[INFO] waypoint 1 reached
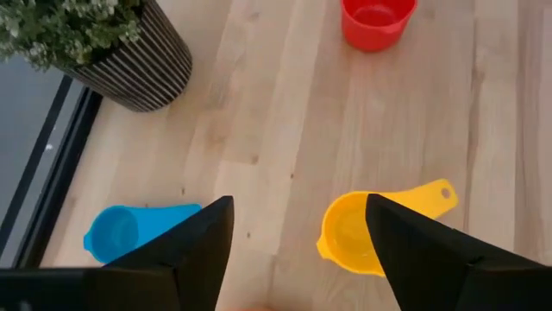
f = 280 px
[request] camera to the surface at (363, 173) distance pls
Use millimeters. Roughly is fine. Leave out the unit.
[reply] 318
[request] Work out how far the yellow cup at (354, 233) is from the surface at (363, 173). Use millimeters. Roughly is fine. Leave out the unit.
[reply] 74
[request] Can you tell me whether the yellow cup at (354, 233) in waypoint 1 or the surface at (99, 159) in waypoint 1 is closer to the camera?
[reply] yellow cup at (354, 233) in waypoint 1
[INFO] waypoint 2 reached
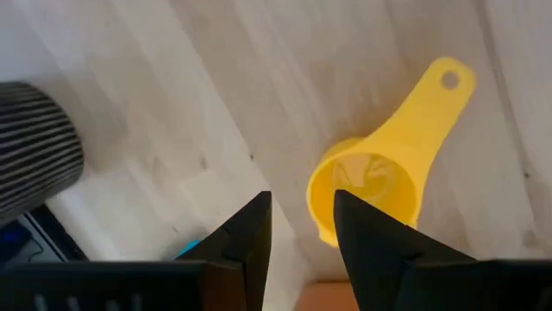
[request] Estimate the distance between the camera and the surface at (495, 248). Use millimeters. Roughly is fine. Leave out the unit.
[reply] 220
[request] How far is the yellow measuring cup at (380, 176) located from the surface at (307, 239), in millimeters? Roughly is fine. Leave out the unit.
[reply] 93
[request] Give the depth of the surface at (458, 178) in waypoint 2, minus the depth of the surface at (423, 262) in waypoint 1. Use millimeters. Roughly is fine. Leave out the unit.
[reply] 137
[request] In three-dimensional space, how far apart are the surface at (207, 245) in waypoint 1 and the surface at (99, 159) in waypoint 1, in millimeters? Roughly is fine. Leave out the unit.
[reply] 384
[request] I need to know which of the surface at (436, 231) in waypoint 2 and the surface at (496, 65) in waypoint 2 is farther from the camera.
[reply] surface at (436, 231) in waypoint 2
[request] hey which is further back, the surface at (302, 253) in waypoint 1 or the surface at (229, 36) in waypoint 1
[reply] surface at (229, 36) in waypoint 1
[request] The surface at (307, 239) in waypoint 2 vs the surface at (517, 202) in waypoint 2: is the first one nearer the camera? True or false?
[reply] false
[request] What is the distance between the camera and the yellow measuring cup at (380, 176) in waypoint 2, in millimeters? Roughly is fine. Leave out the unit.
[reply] 224
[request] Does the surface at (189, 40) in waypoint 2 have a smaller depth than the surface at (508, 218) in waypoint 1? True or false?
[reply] true
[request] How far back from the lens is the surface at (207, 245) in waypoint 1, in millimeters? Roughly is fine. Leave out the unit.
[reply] 73
